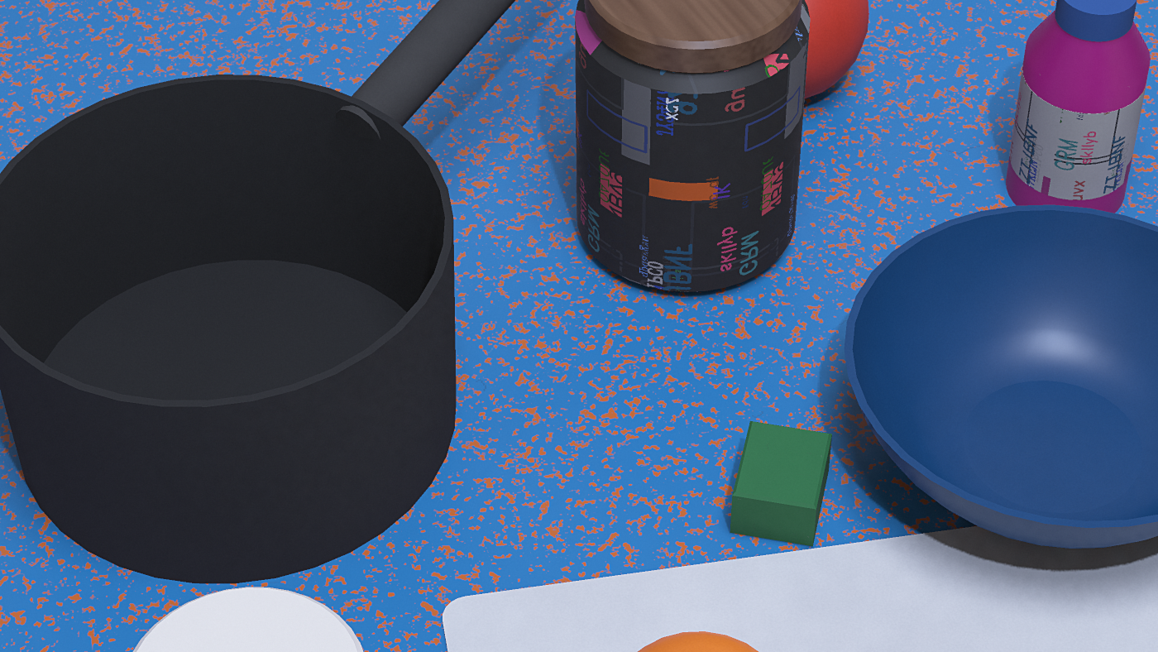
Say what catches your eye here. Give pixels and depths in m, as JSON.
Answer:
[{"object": "block", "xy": [781, 483], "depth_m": 0.950}, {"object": "bowl", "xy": [1019, 371], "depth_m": 1.010}]

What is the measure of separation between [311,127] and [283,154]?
2.0 cm

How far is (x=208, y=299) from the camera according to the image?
104.3 cm

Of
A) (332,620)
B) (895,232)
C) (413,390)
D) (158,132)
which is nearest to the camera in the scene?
(332,620)

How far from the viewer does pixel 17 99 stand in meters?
1.134

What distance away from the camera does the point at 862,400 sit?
937 millimetres

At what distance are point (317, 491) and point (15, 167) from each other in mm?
165

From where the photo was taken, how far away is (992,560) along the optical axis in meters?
0.951

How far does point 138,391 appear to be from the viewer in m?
1.008

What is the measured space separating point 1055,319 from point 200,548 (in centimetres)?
33.4

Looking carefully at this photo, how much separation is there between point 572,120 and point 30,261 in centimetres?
24.9

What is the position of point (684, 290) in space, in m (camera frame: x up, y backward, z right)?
(0.014, -1.041, 0.041)

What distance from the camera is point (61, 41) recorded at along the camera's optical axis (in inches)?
45.70

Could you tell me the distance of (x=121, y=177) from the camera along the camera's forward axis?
3.316ft

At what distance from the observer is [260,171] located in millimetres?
1026

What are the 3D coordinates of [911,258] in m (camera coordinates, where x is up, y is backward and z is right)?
(0.025, -0.993, 0.124)

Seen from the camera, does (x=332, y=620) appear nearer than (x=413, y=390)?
Yes

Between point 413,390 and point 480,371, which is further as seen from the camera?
point 480,371
